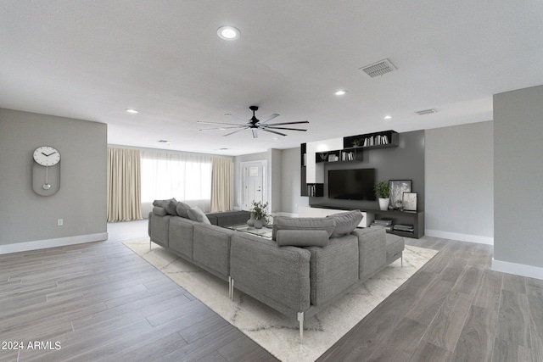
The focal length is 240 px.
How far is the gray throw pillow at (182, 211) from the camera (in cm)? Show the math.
Edge pixels: (183, 202), (183, 217)
Real size ≈ 24.0 cm
Apparent size = 217 - 202 = 15 px
Depth = focal length × real size / apparent size = 240 × 24.0 / 15 = 384.0 cm
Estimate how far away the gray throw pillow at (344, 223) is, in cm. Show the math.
Edge pixels: (328, 217), (359, 210)
Real size ≈ 33.0 cm
Apparent size = √((359 - 328)² + (217 - 210)²) = 32 px
Depth = focal length × real size / apparent size = 240 × 33.0 / 32 = 247.5 cm
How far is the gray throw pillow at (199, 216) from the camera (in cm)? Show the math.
Edge pixels: (190, 207), (211, 224)
Real size ≈ 39.2 cm
Apparent size = √((211 - 190)² + (224 - 207)²) = 27 px
Depth = focal length × real size / apparent size = 240 × 39.2 / 27 = 348.4 cm
